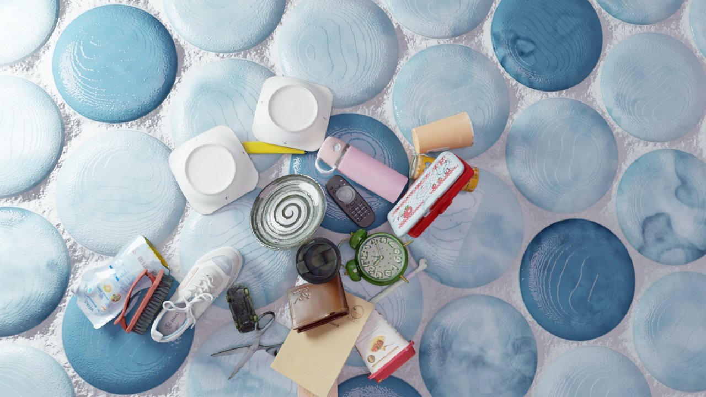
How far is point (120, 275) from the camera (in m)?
1.037
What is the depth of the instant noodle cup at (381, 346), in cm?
105.6
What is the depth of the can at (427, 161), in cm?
111.9
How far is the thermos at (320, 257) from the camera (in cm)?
103.9
